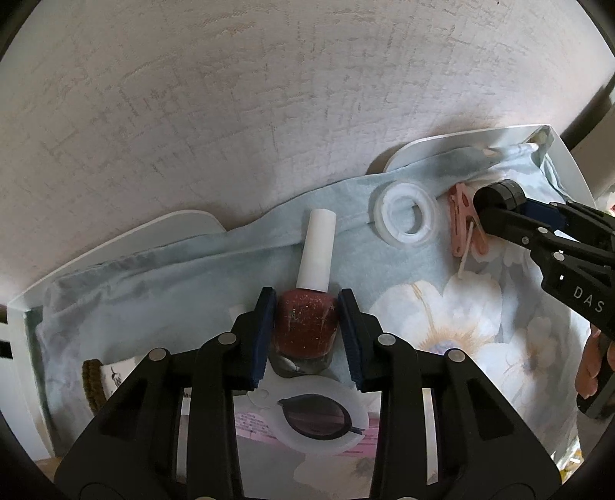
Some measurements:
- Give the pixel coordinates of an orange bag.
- I can't find the orange bag in this picture.
